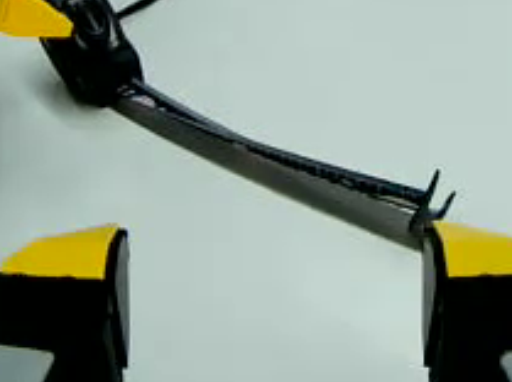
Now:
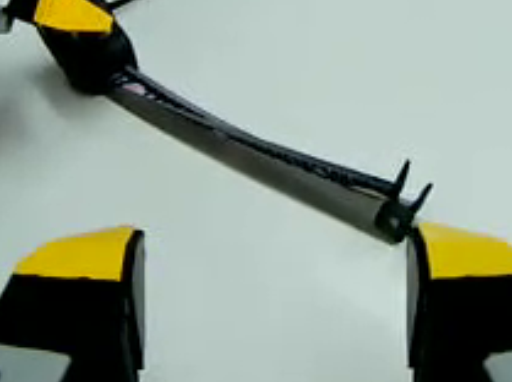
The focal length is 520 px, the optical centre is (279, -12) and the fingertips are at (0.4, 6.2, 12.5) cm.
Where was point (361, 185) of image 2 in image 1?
[390, 194]
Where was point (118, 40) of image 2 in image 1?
[124, 52]
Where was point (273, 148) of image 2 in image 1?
[298, 159]
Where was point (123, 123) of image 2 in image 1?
[131, 134]
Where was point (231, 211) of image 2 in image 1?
[250, 220]
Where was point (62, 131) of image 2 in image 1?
[65, 139]
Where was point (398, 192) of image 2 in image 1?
[427, 201]
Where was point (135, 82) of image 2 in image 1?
[143, 94]
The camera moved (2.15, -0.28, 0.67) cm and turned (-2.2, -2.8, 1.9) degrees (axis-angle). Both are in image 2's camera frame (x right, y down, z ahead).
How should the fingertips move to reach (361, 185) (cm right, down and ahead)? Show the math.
Same point in image 1: (390, 194)
Lens distortion: significant, but it mostly cancels in the depth
With the camera's turn undone = (390, 194) rotated by (2.2, 2.8, -1.9) degrees = (422, 169)
Disparity in x = 422 - 361 = 61 px
Pixels from centre = 422 - 279 = 143 px
Depth = (focal length × move right - pixels from centre × move ahead) / disparity = (520 × 2.15 - 143 × 0.67) / 61 = (1118 - 95.81) / 61 = 1022.19 / 61 = 16.8 cm
Right of the camera ≈ 2.8 cm
Down from the camera ≈ 6.7 cm
From the fingertips = (right, down, depth) - fingertips = (2.8, 6.7, 16.8) - (0.4, 6.2, 12.5) = (2.4, 0.5, 4.3) cm
Between the fingers? no
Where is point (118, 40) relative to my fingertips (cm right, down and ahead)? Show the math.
Same point in image 1: (124, 52)
Lens distortion: small
With the camera's turn undone = (124, 52) rotated by (2.2, 2.8, -1.9) degrees = (154, 36)
Disparity in x = 154 - 118 = 36 px
Pixels from centre = 154 - 279 = -125 px
Depth = (focal length × move right - pixels from centre × move ahead) / disparity = (520 × 2.15 - (-125) × 0.67) / 36 = (1118 - (-83.75)) / 36 = 1201.75 / 36 = 33.4 cm
Right of the camera ≈ -10.7 cm
Down from the camera ≈ 3.5 cm
From the fingertips = (right, down, depth) - fingertips = (-10.7, 3.5, 33.4) - (0.4, 6.2, 12.5) = (-11.1, -2.7, 20.9) cm
Between the fingers? no
